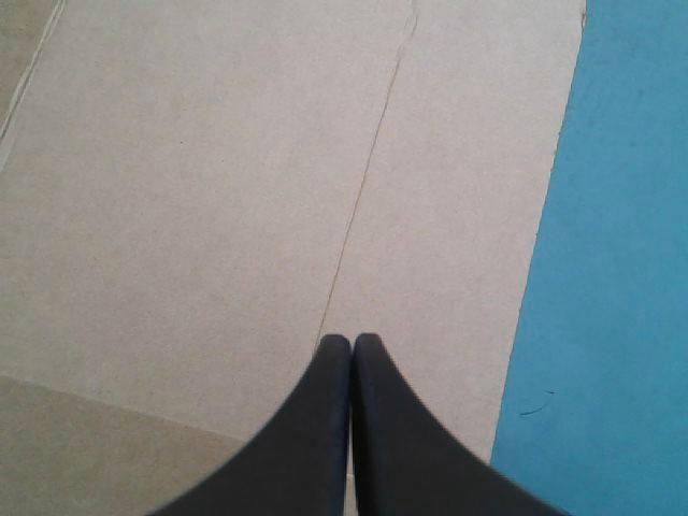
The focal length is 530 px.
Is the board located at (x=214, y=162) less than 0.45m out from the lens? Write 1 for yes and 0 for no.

1

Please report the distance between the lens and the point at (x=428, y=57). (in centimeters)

31

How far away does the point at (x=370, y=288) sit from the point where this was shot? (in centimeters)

28

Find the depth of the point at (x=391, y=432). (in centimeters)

8

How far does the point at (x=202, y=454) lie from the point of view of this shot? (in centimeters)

26

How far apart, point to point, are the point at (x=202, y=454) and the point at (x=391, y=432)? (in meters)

0.22

